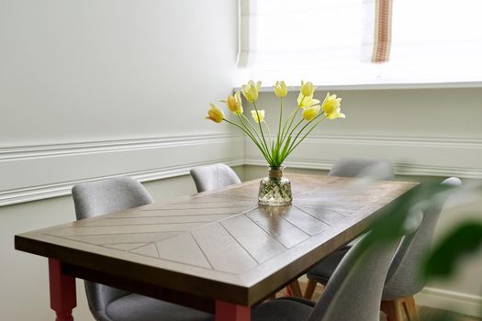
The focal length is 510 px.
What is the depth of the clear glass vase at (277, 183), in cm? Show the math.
Opposite edges: (274, 167), (274, 206)
Actual size ≈ 14.7 cm
Size in pixels = 206 - 167 = 39 px
Distance = focal length * actual size / size in pixels = 510 * 14.7 / 39 = 192.2 cm
